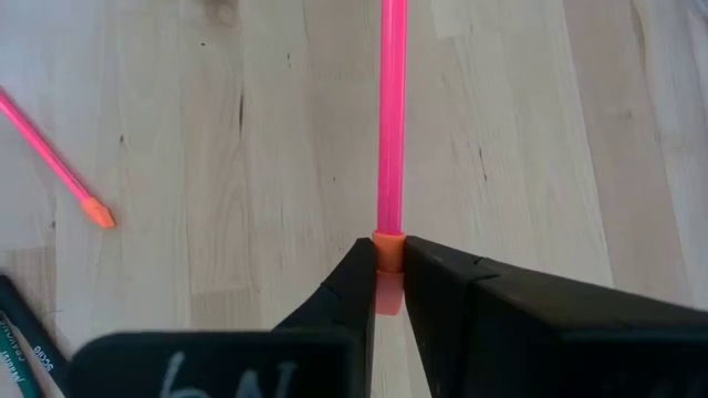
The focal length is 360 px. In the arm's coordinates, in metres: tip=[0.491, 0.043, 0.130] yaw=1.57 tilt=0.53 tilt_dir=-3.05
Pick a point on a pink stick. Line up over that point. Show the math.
Pink stick: at (389, 198)
Spot straight below the gripper: (380, 256)
Gap right in the picture ≈ 0.000 m
Gap up in the picture ≈ 0.016 m
Picture right, in the arm's axes = (cos(yaw), sin(yaw)) = (cos(1.57), sin(1.57)) = (0.001, 1.000)
Picture up, in the arm's axes = (-sin(yaw), cos(yaw)) = (-1.000, 0.001)
Move = gap right · picture right + gap up · picture up = 0.000 · (0.001, 1.000) + 0.016 · (-1.000, 0.001) = (-0.016, 0.000) m
New position = tip + move = (0.491, 0.043) + (-0.016, 0.000) = (0.475, 0.043) m
Length of the move = √((-0.016)² + 0.000²) = 0.016 m
Already lined up (within 0.02 m)? 0.016 < 0.02, so yes
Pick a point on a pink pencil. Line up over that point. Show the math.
Pink pencil: at (96, 211)
Spot straight below the gripper: (380, 256)
Gap right in the picture ≈ -0.194 m
Gap up in the picture ≈ 0.029 m
Picture right, in the arm's axes = (cos(yaw), sin(yaw)) = (cos(1.57), sin(1.57)) = (0.001, 1.000)
Picture up, in the arm's axes = (-sin(yaw), cos(yaw)) = (-1.000, 0.001)
Move = gap right · picture right + gap up · picture up = -0.194 · (0.001, 1.000) + 0.029 · (-1.000, 0.001) = (-0.029, -0.194) m
New position = tip + move = (0.491, 0.043) + (-0.029, -0.194) = (0.462, -0.151) m
Length of the move = √((-0.029)² + (-0.194)²) = 0.196 m
Already lined up (within 0.02 m)? 0.196 ≥ 0.02, so no
